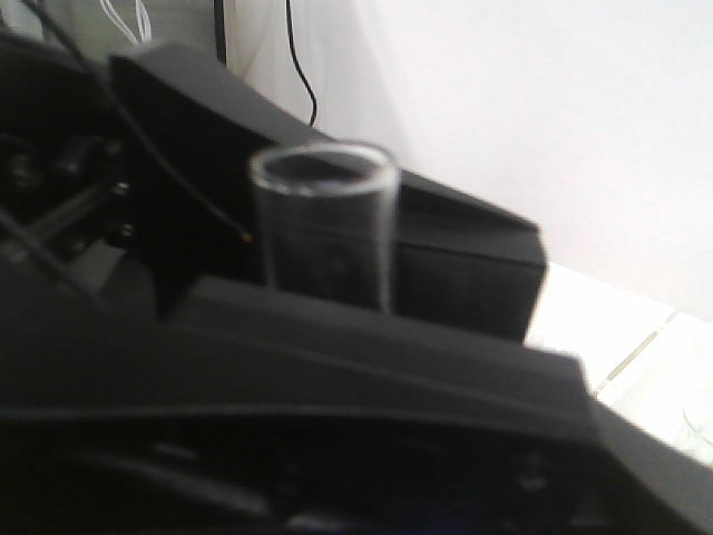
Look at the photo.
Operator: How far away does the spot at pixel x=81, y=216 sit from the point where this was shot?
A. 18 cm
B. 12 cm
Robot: B
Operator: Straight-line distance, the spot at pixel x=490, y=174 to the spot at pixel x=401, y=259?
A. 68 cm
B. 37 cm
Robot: A
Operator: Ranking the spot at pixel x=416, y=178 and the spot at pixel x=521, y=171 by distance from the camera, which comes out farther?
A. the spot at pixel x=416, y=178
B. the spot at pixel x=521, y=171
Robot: B
